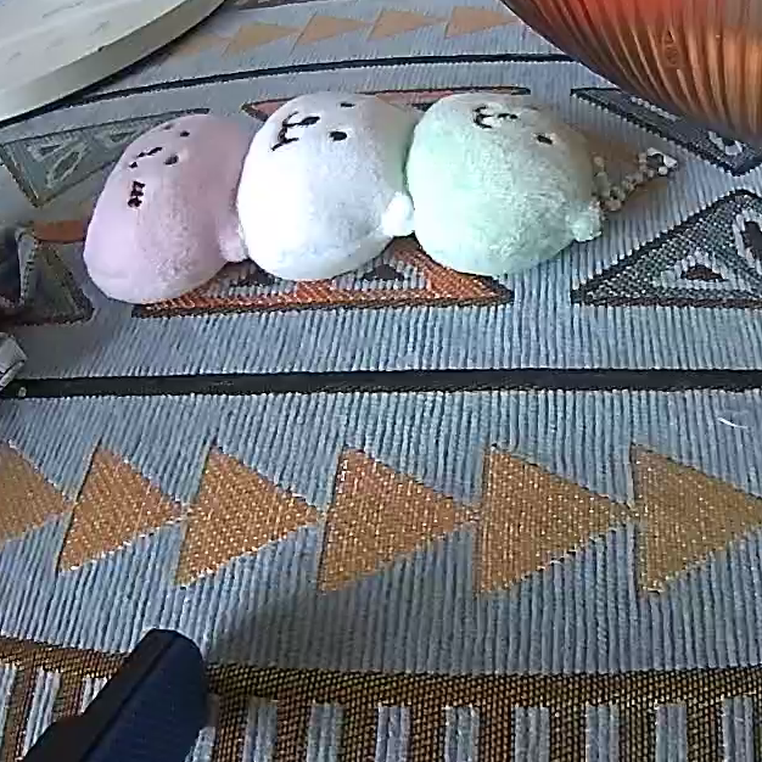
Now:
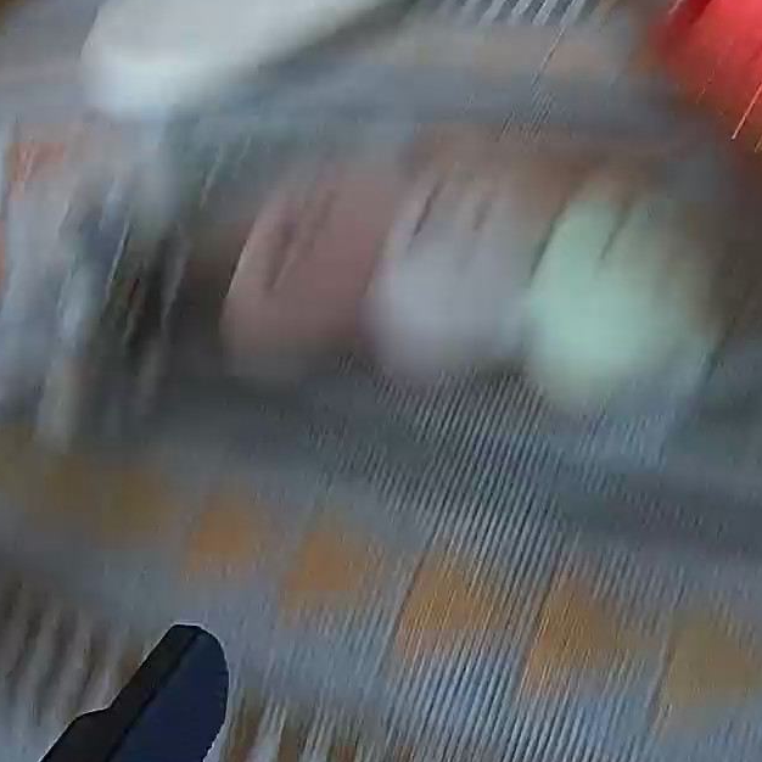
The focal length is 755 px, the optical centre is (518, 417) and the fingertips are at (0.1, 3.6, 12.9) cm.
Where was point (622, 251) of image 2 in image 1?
[490, 139]
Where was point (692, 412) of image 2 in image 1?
[590, 277]
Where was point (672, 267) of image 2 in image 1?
[542, 149]
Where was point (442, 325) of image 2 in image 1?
[320, 225]
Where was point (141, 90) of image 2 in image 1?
out of view
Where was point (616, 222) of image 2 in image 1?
[476, 120]
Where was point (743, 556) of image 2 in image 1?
[683, 390]
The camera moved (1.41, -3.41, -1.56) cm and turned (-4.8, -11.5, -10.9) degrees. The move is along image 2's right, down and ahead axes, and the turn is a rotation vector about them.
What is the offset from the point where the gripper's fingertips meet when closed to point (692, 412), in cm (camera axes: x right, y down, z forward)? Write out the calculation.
Match in image 1: (590, 277)
Lens distortion: small
Without the rotation = (590, 277) rotated by (4.8, 11.5, 10.9) degrees = (784, 235)
Parallax in y = 235 - 412 = -177 px
Pixels from centre = 235 - 417 = -182 px
Depth = (focal length * move down - pixels from centre * move ahead) / parallax = (755 * (-3.41) - (-182) * (-1.56)) / (-177) = (-2574.55 - 283.92) / (-177) = -2858.47 / (-177) = 16.1 cm
Right of the camera = (x - centre x) * depth / focal length = (692 - 518) * 16.1 / 755 = 3.7 cm
Down from the camera = (y - centre y) * depth / focal length = (412 - 417) * 16.1 / 755 = -0.1 cm
Offset = (right, down, depth) - fingertips = (3.7, -0.1, 16.1) - (0.1, 3.6, 12.9) = (3.6, -3.7, 3.2) cm
If I closed now, would that point be between the fingertips? no
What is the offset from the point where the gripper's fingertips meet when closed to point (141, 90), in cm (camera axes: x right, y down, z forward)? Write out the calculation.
Match in image 1: out of view, so can't triangulate
Depth ~ 23.8 cm
Right of the camera ~ -14.1 cm
Down from the camera ~ -12.3 cm
Offset = (right, down, depth) - fingertips = (-14.1, -12.3, 23.8) - (0.1, 3.6, 12.9) = (-14.2, -15.9, 10.9) cm
If I closed now, would that point be between the fingertips? no
